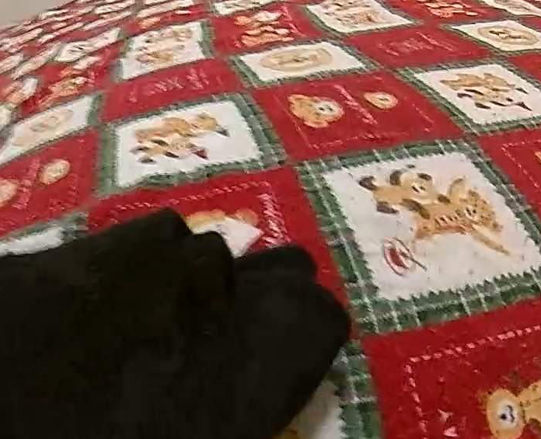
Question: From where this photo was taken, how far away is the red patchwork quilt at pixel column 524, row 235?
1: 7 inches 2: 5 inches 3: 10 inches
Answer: 1

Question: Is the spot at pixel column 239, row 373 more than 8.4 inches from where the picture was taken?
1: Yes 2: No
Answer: 2

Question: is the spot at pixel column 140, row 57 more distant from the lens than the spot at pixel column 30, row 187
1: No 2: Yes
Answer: 2

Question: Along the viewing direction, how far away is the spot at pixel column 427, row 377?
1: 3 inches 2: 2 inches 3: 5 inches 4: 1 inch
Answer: 3

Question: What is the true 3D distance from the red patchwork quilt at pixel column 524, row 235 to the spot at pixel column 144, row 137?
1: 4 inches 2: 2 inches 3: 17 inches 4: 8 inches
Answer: 4

